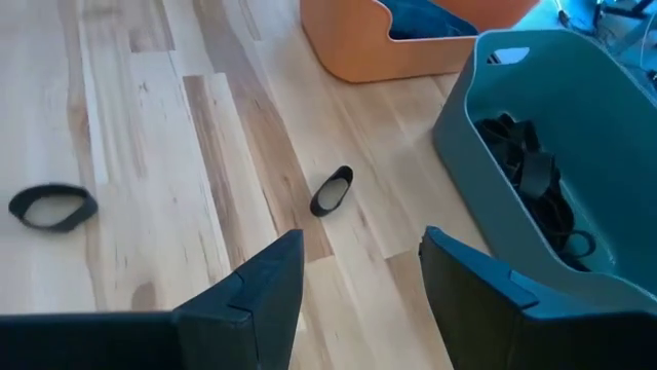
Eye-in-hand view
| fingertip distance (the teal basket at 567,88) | 0.407 m. |
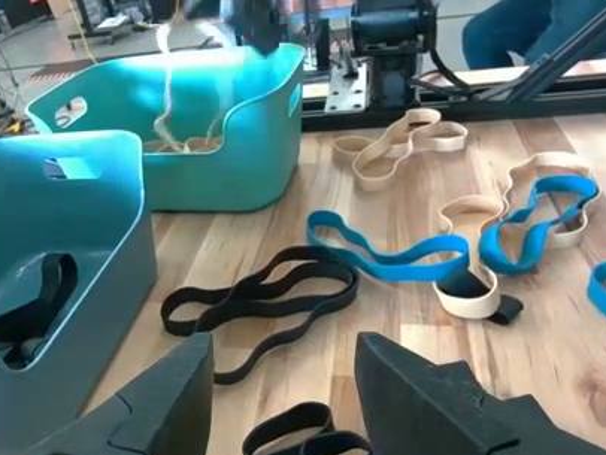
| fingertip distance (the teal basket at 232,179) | 0.367 m. |
